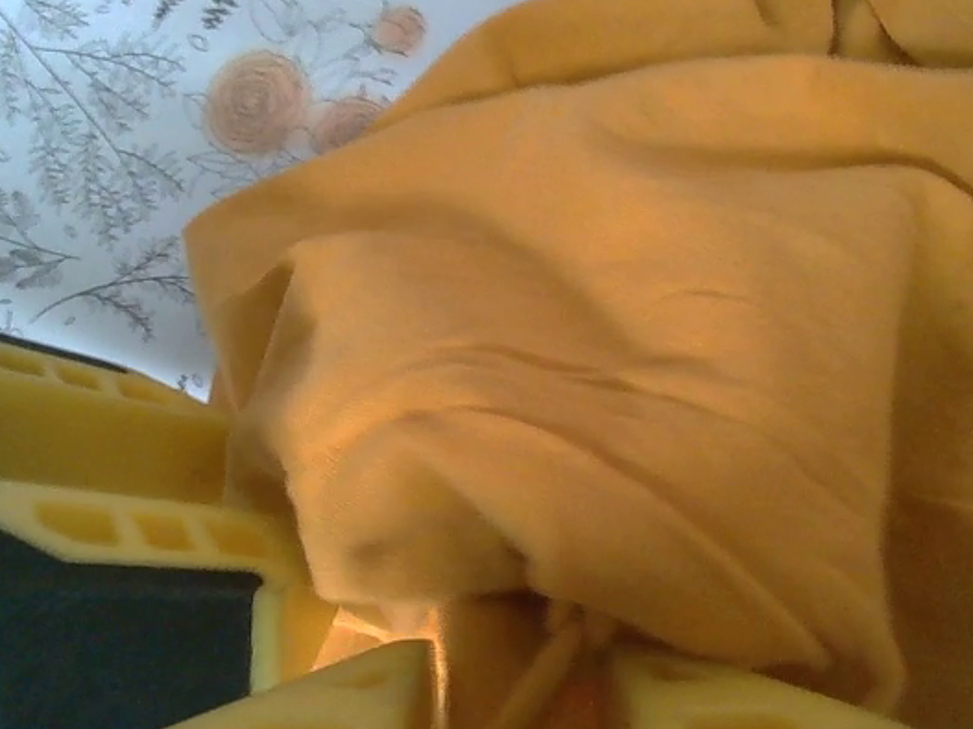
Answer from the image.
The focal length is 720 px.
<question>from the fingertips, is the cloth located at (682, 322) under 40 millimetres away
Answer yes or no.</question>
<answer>No.</answer>
